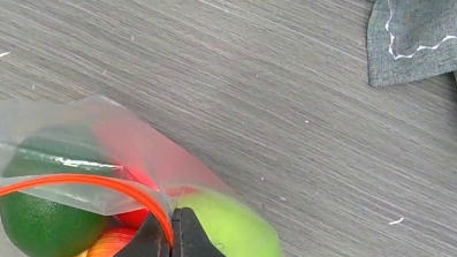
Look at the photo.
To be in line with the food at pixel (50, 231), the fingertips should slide 2.7 inches left.
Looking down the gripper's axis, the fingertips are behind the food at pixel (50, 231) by 1.8 inches.
